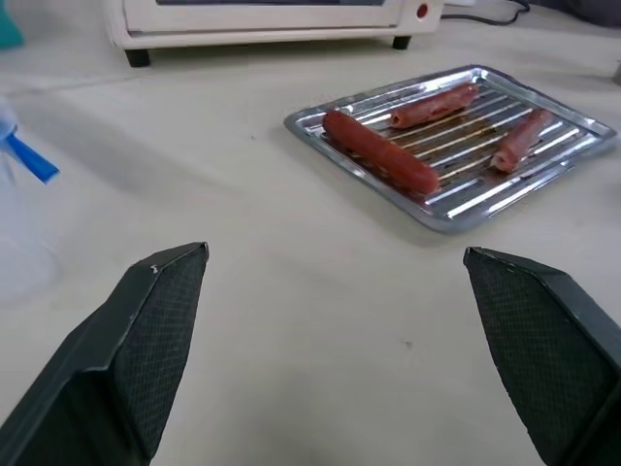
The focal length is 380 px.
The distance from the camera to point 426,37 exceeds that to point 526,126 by 0.205 m.
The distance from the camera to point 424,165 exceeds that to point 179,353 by 0.134 m.
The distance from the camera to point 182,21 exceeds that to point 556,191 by 0.057 m.
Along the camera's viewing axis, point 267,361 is 0.128 m out.
